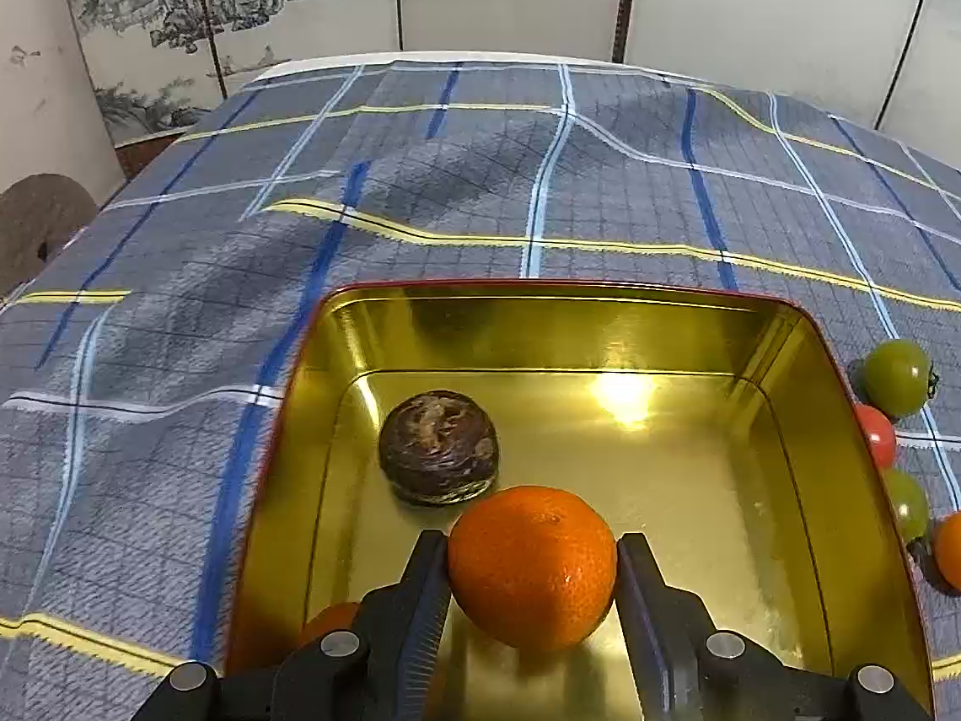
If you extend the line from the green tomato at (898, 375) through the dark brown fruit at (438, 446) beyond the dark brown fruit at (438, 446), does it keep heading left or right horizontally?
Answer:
left
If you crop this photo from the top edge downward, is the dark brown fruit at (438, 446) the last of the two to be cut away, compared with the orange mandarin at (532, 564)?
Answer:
no
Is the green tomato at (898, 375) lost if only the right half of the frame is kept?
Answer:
no
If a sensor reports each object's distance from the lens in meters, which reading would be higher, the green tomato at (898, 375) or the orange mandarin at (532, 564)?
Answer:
the green tomato
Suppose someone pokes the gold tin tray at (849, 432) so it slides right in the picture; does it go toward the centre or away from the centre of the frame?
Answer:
away from the centre
